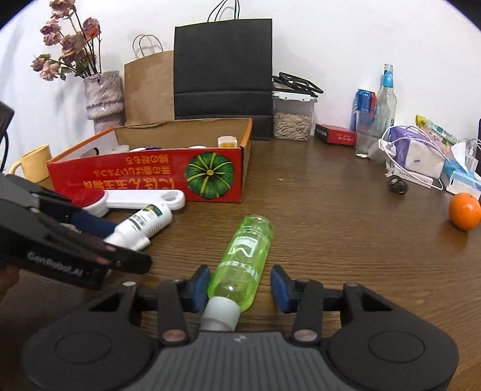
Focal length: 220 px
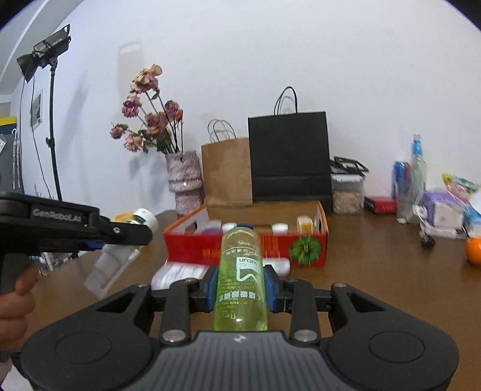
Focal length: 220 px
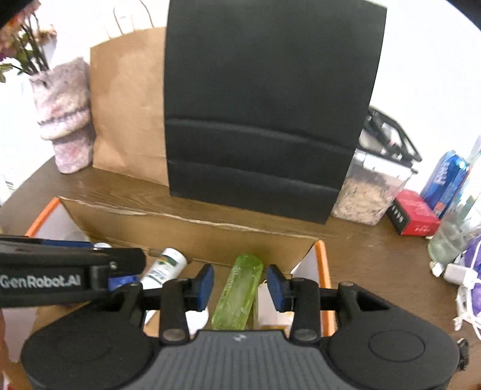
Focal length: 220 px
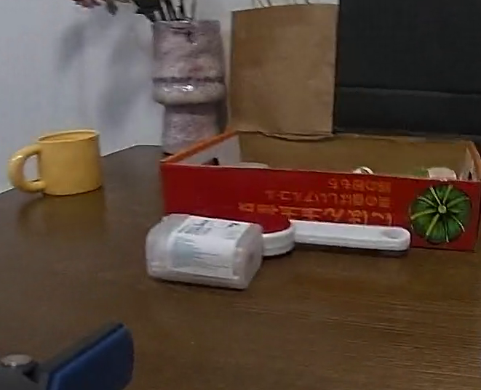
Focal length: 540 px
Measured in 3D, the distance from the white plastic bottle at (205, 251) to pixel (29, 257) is 20.3 cm.
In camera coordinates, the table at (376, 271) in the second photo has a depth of 34.3 cm.
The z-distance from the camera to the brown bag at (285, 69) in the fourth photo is 89.6 cm.
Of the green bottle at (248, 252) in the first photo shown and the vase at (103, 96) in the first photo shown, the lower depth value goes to the green bottle.
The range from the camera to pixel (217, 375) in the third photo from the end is 4.2 cm.
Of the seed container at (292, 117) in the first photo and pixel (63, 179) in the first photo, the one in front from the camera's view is pixel (63, 179) in the first photo.
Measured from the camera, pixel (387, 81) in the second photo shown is 55.3 cm away.
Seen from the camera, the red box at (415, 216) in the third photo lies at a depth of 30.6 cm.
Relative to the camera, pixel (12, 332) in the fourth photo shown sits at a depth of 36.8 cm.
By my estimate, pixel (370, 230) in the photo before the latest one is 32.8 cm from the camera.
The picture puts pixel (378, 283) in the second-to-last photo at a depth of 25.6 cm.
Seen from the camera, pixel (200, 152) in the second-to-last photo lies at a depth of 29.5 cm.
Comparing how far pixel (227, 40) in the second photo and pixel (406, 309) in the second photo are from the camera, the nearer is pixel (406, 309) in the second photo.
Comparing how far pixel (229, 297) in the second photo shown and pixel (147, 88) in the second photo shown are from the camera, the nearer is pixel (229, 297) in the second photo shown.
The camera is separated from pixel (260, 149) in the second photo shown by 68.8 cm.
